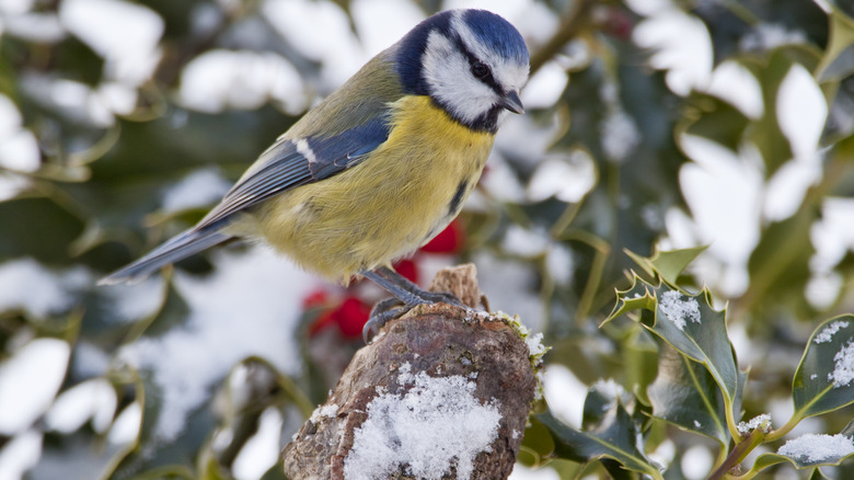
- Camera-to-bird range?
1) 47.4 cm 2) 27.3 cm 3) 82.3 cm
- 2)
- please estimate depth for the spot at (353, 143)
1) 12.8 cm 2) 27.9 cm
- 2)
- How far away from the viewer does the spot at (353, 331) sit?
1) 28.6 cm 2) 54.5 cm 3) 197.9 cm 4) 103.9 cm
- 1)
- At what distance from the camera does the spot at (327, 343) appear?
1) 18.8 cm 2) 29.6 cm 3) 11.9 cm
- 2)
